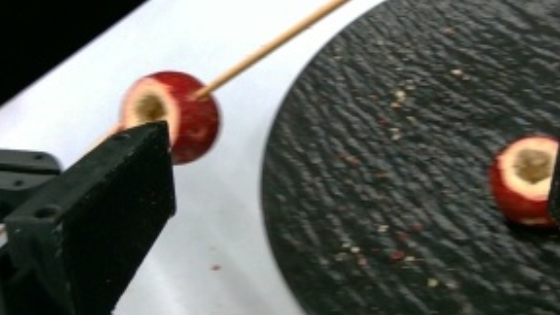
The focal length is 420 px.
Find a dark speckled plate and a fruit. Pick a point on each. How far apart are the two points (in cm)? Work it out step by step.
Dark speckled plate: pixel (496, 55), depth ≈ 20.3 cm
Fruit: pixel (522, 170), depth ≈ 14.5 cm
Gap in the image plane ≈ 4.8 cm
Depth gap = 20.3 - 14.5 = 5.8 cm
Straight-line distance = √(gap in the image plane² + depth gap²) = √(4.8² + 5.8²) = 7.5 cm
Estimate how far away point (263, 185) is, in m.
0.192
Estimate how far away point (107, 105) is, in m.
0.349
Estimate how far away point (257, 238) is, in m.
0.204
